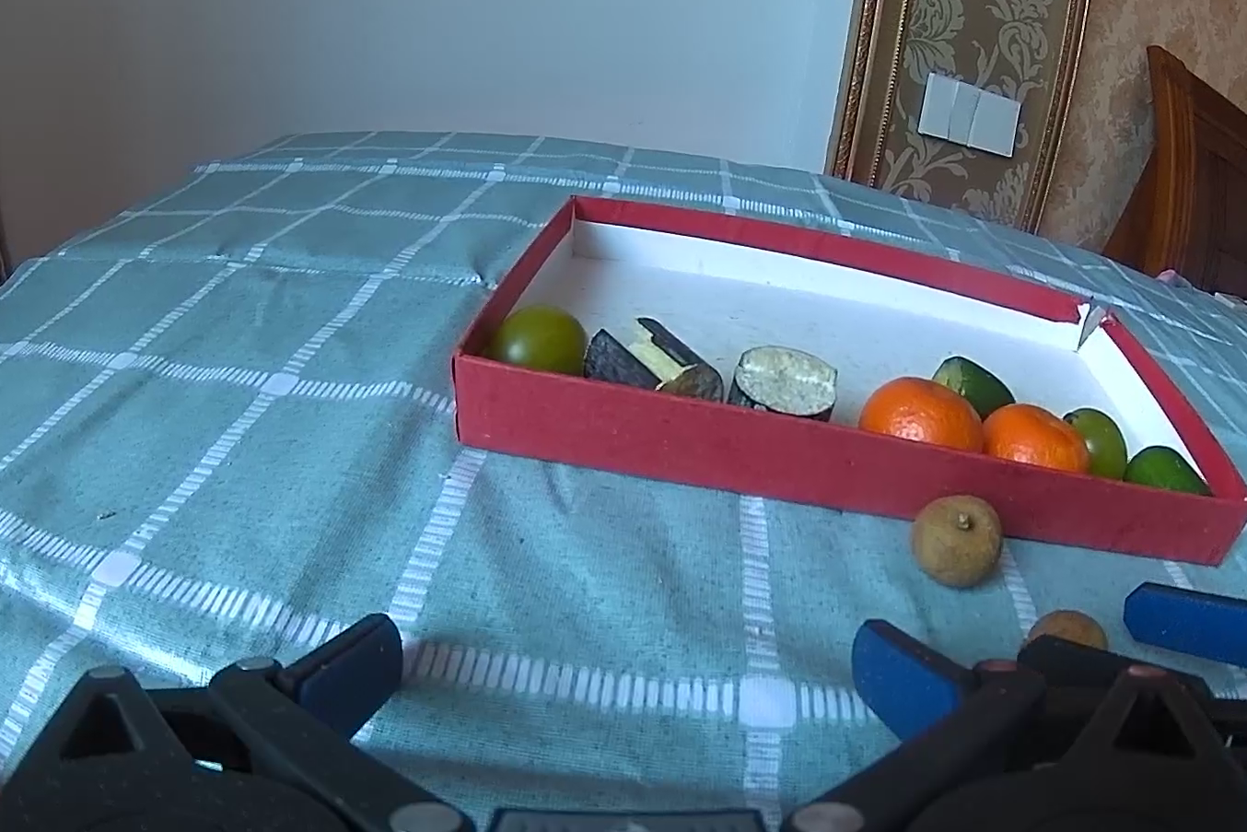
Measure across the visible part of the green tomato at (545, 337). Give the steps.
Physical span ≈ 3.0 cm
Edge pixels: (499, 328), (586, 346)
Apparent span = √((586 − 499)² + (346 − 328)²) = 89 px
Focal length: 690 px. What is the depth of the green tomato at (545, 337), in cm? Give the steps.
Distance from the camera = focal length × physical span / apparent span = 690 × 3.0 / 89 = 23.3 cm
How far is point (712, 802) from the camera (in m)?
0.133
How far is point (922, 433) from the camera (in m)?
0.201
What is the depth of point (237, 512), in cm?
18.3
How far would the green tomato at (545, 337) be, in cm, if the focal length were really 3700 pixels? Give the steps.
Distance from the camera = focal length × physical span / apparent span = 3700 × 3.0 / 89 = 124.7 cm
